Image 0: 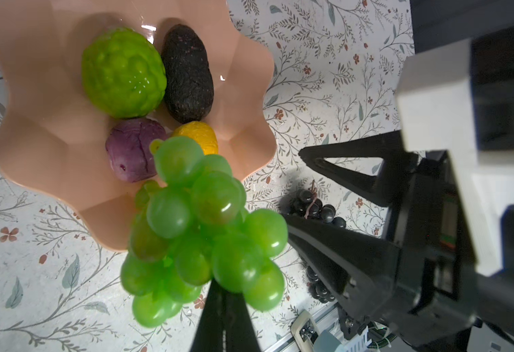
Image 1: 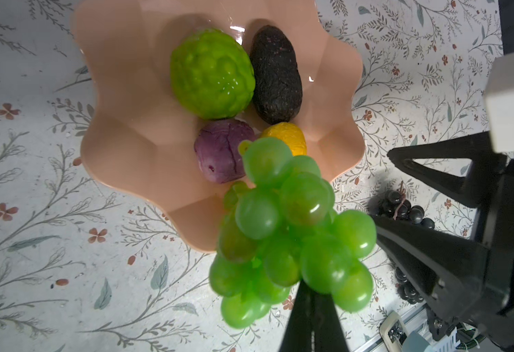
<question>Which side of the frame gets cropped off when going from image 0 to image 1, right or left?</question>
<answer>Right</answer>
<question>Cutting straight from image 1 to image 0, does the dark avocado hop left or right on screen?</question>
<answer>Left</answer>
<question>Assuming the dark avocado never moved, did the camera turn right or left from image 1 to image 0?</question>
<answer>Right</answer>
